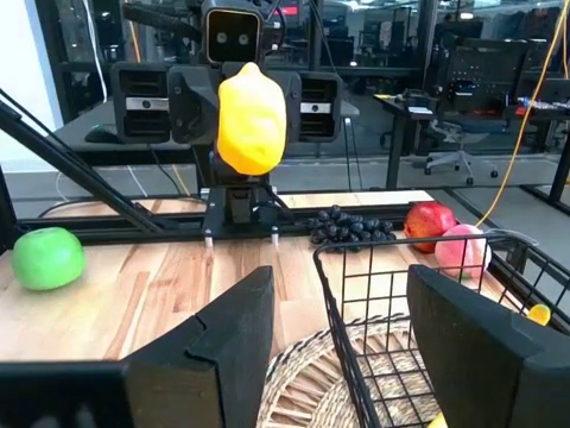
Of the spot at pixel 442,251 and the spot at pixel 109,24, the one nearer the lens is the spot at pixel 442,251.
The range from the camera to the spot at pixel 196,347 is 0.06 meters.
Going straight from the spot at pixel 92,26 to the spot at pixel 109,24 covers 0.14 meters.
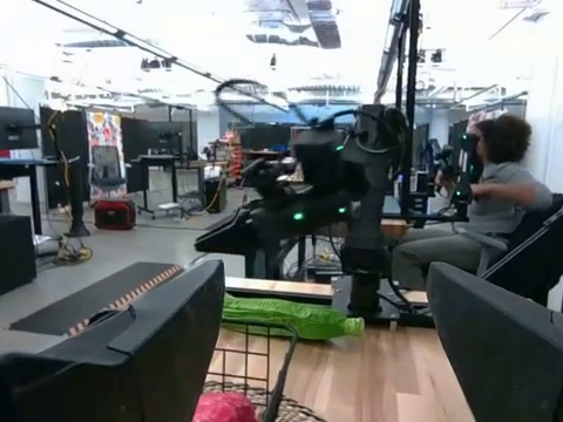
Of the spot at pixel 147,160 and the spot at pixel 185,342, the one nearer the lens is the spot at pixel 185,342.
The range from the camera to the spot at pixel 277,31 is 4.96 meters.
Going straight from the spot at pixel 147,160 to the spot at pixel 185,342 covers 5.83 meters.
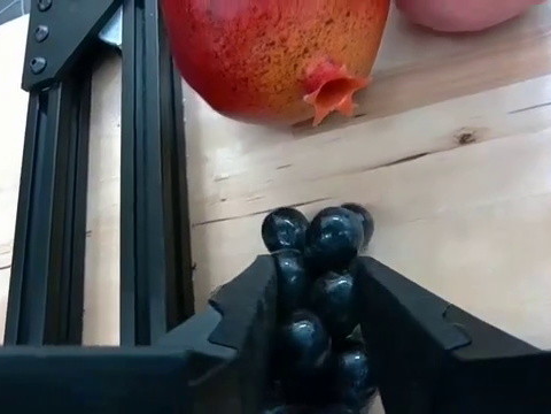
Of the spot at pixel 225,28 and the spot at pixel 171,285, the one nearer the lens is the spot at pixel 225,28.
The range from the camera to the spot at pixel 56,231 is 0.16 meters.
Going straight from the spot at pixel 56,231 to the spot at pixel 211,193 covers 0.07 meters.
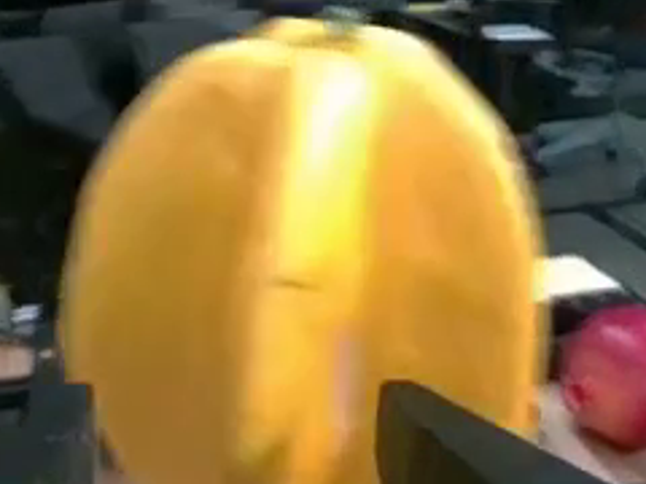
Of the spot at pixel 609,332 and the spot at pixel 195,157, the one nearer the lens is the spot at pixel 195,157.
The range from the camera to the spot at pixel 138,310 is 0.13 meters.
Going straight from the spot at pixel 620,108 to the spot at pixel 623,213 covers 0.66 meters.
